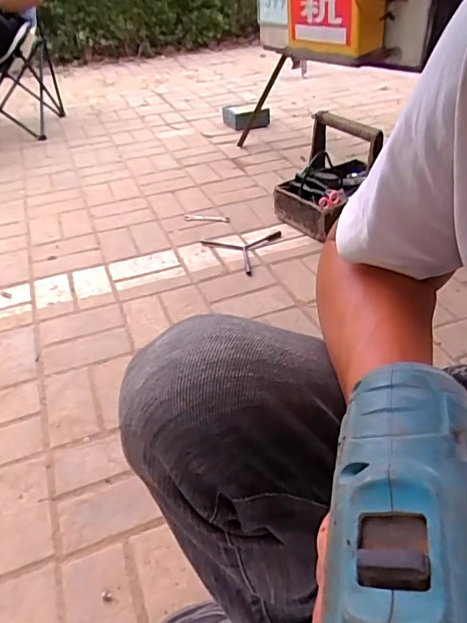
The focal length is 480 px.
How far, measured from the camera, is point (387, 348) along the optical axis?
0.949 ft

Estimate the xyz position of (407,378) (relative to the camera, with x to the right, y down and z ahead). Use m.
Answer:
(0.059, 0.023, 0.164)

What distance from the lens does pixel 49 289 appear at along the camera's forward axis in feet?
4.12

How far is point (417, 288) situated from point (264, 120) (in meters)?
2.00

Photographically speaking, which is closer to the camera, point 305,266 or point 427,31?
point 305,266

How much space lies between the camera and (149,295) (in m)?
1.23

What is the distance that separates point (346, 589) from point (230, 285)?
111.6 centimetres

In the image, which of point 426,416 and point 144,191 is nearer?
point 426,416

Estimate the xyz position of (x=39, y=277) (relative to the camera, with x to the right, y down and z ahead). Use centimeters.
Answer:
(-52.7, -9.3, 130.6)

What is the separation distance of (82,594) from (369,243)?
620 millimetres

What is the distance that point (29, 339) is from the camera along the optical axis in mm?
1096

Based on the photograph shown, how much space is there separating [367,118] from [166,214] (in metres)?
1.22

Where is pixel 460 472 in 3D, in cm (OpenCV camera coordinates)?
(6.6, 4.7, 14.1)

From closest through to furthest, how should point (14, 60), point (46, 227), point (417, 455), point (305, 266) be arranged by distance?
1. point (417, 455)
2. point (305, 266)
3. point (46, 227)
4. point (14, 60)

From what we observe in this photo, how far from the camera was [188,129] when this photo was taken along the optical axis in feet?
8.22

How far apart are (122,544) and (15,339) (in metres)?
0.59

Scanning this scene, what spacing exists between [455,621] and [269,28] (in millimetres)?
2559

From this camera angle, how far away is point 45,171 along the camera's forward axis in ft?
6.78

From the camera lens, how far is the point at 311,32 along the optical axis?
1762mm

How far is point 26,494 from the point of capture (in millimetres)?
777

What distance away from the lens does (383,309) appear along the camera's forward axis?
12.04 inches

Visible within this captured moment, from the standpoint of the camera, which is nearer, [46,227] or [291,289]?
[291,289]

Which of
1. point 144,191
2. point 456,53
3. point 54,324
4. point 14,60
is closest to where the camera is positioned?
point 456,53
